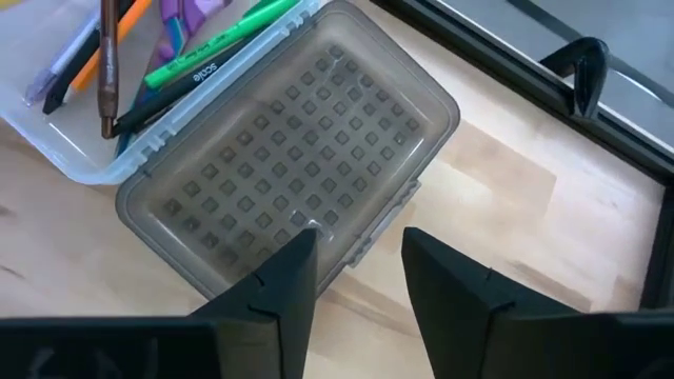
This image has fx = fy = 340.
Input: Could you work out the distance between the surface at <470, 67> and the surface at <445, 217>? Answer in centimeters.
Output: around 13.9 centimeters
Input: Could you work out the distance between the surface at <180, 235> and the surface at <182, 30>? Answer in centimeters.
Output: around 14.8 centimeters
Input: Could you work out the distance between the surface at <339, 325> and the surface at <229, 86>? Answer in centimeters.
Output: around 18.5 centimeters
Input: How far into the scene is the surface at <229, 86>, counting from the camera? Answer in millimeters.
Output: around 229 millimeters
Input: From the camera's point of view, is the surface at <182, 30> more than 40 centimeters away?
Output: no
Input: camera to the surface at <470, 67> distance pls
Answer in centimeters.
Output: around 30.6 centimeters
